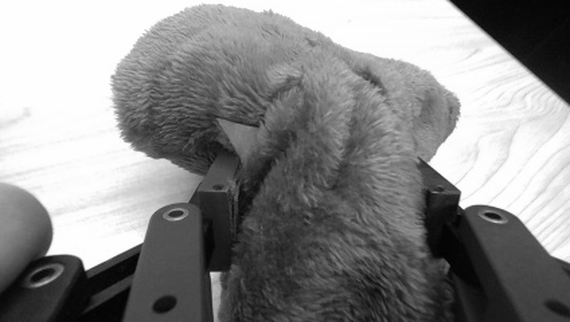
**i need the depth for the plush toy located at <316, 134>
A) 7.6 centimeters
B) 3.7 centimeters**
A) 7.6 centimeters

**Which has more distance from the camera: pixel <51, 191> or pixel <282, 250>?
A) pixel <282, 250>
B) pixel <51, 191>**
B) pixel <51, 191>

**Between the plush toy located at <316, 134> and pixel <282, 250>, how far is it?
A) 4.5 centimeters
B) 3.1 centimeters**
B) 3.1 centimeters

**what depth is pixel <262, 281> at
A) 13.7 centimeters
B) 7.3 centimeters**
B) 7.3 centimeters

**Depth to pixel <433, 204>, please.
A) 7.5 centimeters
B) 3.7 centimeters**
A) 7.5 centimeters

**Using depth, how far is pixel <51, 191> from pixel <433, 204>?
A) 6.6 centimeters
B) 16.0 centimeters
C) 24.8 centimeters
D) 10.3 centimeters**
B) 16.0 centimeters

